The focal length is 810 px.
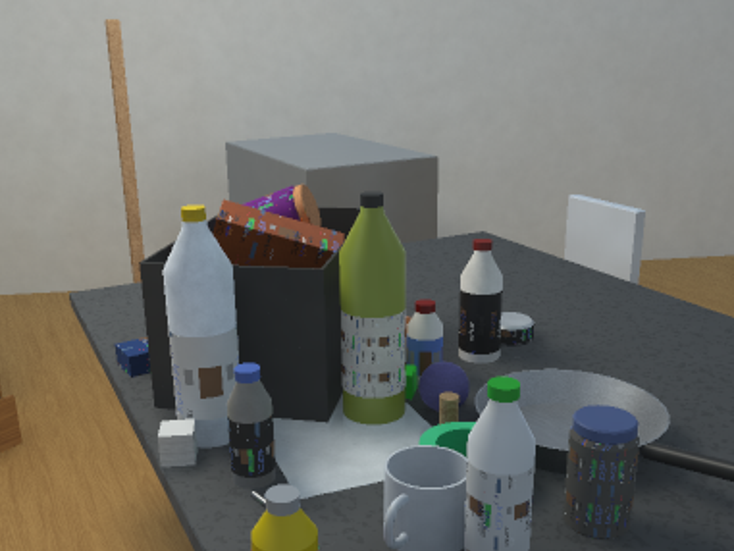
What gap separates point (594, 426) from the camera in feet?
2.703

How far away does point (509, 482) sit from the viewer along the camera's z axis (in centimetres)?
75.5

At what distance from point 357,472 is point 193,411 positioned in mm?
227

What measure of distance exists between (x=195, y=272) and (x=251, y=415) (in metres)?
0.190

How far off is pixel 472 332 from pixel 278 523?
2.193ft

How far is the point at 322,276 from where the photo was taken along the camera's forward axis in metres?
1.048

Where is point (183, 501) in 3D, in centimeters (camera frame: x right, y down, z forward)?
(-21.2, 26.3, 91.9)

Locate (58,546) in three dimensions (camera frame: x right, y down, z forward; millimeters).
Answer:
(-728, 640, 1849)

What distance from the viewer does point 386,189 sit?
105.33 inches

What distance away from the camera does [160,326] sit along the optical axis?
111.4 centimetres

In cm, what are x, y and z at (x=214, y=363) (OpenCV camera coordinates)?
(-19.3, 11.2, 101.2)

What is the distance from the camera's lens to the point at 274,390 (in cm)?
110.9

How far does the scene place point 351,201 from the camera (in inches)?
103.40

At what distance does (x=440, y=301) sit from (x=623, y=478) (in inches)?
31.57

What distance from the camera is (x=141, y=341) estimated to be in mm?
1310

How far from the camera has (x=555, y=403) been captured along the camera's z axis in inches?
45.43

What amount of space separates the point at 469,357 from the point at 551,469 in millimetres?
352
